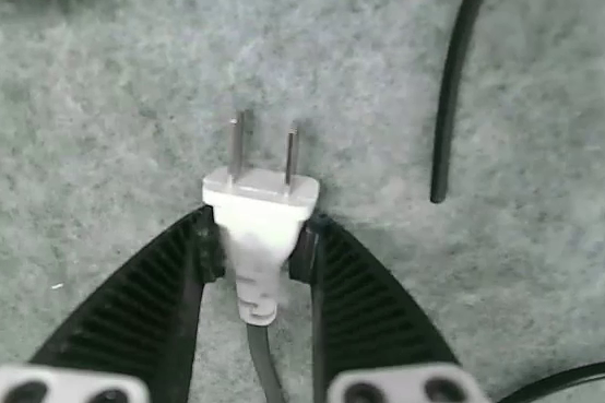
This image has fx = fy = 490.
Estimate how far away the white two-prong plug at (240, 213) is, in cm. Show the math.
Physical size ≈ 2.4 cm
Opposite edges: (203, 200), (299, 234)
Size in the image = sqrt((299 - 203)^2 + (234 - 200)^2) = 102 px
Distance = focal length * physical size / size in the image = 490 * 2.4 / 102 = 11.5 cm
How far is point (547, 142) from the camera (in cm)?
11.3
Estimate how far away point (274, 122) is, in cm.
11.5
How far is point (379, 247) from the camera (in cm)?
12.7
